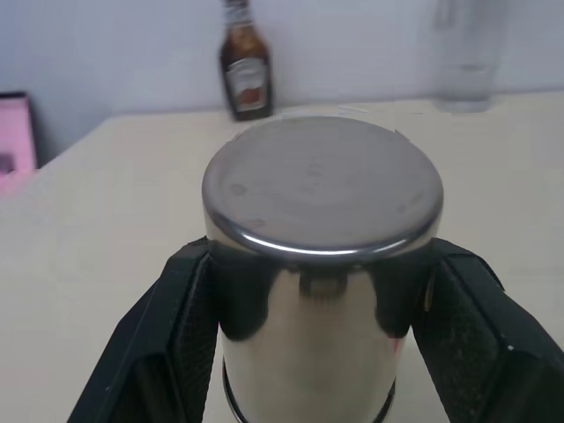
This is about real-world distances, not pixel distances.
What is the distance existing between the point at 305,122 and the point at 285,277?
51 mm

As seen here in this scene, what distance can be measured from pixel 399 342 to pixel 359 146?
0.162 feet

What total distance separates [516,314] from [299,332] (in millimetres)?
40

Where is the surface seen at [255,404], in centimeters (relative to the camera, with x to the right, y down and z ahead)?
(-0.7, 5.0, 9.0)

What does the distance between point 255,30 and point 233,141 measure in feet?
1.575

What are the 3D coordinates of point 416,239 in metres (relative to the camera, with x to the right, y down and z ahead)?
(0.025, 0.005, 0.065)

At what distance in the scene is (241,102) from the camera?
0.534 metres

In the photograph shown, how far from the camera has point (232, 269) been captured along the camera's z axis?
69 millimetres

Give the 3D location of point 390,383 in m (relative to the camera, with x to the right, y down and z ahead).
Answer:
(0.030, 0.047, 0.094)

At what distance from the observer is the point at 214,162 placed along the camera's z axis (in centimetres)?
8.3

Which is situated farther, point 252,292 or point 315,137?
point 315,137

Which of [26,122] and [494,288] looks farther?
[26,122]

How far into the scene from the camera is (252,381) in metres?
0.086

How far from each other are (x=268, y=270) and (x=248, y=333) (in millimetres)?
21

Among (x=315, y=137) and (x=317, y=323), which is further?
(x=315, y=137)

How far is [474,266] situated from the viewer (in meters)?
0.072

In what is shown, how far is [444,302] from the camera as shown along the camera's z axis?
7.2 centimetres

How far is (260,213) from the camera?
0.069 m

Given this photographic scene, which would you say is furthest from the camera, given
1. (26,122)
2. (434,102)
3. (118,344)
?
(26,122)

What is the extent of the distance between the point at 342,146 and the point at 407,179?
2.0 cm

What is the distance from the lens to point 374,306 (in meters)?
0.069

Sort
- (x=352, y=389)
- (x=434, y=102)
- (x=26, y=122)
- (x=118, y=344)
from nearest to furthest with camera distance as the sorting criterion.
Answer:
(x=118, y=344) → (x=352, y=389) → (x=434, y=102) → (x=26, y=122)

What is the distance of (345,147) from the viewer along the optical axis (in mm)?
88
